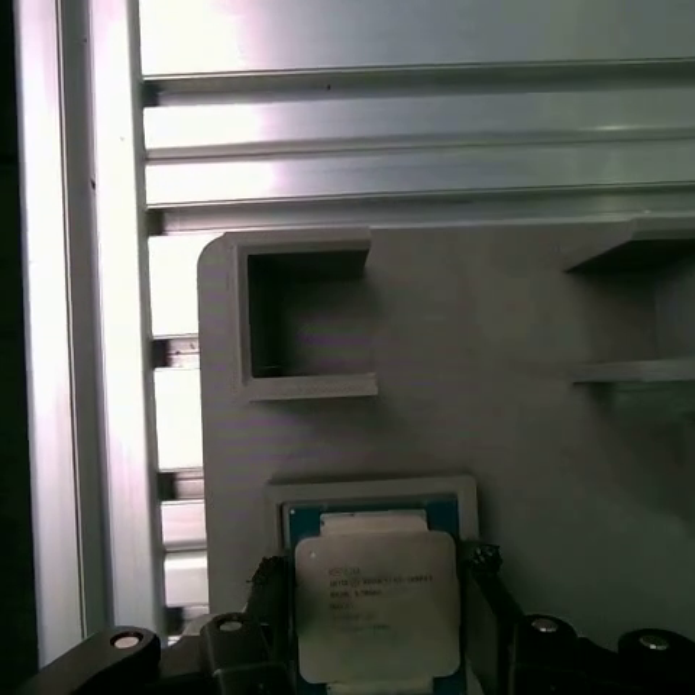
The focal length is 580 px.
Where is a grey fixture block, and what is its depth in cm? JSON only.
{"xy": [681, 285], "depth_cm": 15.7}
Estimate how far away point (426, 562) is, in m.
0.148
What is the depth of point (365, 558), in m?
0.147
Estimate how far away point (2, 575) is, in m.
0.984
